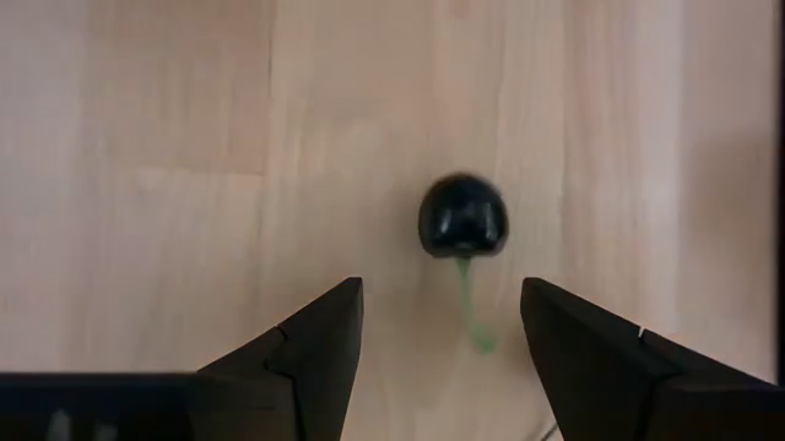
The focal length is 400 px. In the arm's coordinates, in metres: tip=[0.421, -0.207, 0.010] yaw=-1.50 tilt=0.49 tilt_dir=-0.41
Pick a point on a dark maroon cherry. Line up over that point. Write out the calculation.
Dark maroon cherry: pixel (463, 217)
Going straight down, the gripper lands at: (420, 290)
Offset right in the picture ≈ 0.007 m
Offset up in the picture ≈ 0.021 m
Picture right, in the arm's axes = (cos(yaw), sin(yaw)) = (cos(-1.50), sin(-1.50)) = (0.071, -0.997)
Picture up, in the arm's axes = (-sin(yaw), cos(yaw)) = (0.997, 0.071)
Move = offset right × picture right + offset up × picture up = 0.007 × (0.071, -0.997) + 0.021 × (0.997, 0.071) = (0.021, -0.005) m
Goal = tip + move = (0.421, -0.207) + (0.021, -0.005) = (0.442, -0.212) m
Length of the move = √(0.021² + (-0.005)²) = 0.022 m
Already lined up (within 0.02 m)? 0.022 ≥ 0.02, so no
